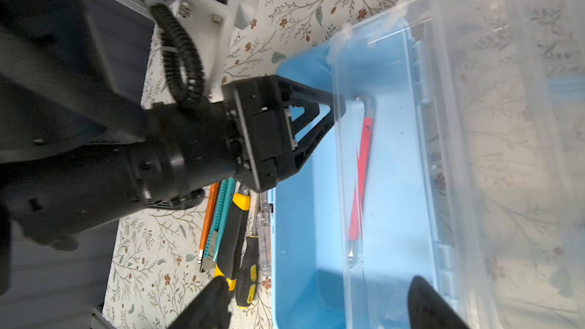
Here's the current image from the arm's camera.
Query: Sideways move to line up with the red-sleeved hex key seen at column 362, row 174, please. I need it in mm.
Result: Right by 52 millimetres
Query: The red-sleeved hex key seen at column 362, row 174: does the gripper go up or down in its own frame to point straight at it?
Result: Down
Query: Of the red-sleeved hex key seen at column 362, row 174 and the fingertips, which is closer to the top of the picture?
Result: The red-sleeved hex key seen at column 362, row 174
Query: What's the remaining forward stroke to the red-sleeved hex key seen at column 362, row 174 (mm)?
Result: ~184 millimetres
